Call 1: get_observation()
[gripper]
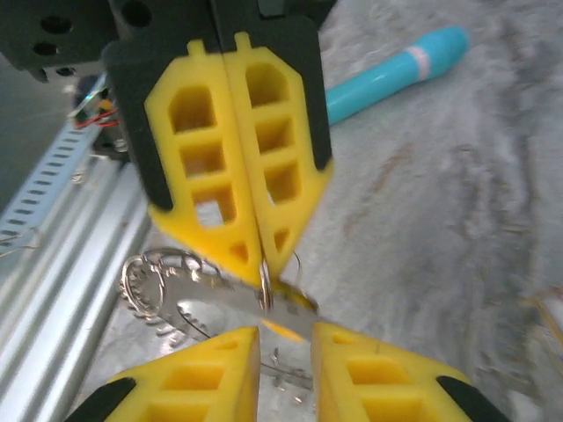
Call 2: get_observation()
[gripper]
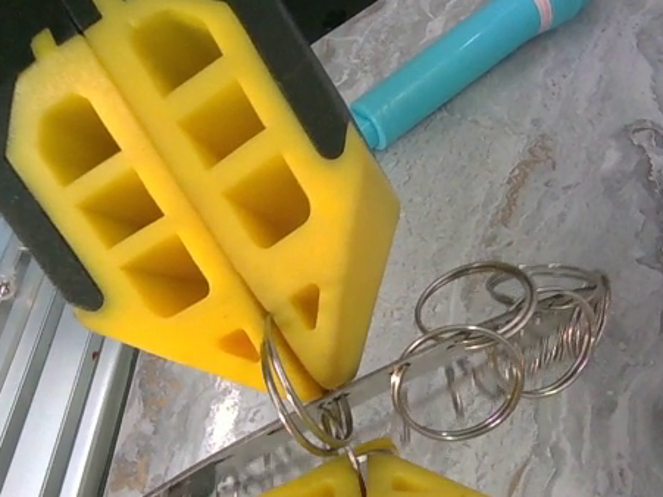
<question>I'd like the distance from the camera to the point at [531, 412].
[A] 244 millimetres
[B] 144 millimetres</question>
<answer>[A] 244 millimetres</answer>
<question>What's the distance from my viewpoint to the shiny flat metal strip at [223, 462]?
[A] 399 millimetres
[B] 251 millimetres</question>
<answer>[B] 251 millimetres</answer>
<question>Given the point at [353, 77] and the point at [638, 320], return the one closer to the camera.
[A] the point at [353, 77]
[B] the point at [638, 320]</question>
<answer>[B] the point at [638, 320]</answer>
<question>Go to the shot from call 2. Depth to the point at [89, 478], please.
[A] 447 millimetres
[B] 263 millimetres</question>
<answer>[B] 263 millimetres</answer>
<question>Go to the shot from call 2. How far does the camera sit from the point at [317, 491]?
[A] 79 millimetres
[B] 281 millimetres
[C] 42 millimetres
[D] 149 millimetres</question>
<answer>[A] 79 millimetres</answer>
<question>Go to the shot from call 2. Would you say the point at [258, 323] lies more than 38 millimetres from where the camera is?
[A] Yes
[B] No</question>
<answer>[A] Yes</answer>
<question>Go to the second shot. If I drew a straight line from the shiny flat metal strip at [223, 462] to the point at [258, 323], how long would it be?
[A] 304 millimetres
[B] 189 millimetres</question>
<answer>[B] 189 millimetres</answer>
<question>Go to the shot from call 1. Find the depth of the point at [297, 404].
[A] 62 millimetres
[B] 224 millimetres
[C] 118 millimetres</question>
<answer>[B] 224 millimetres</answer>
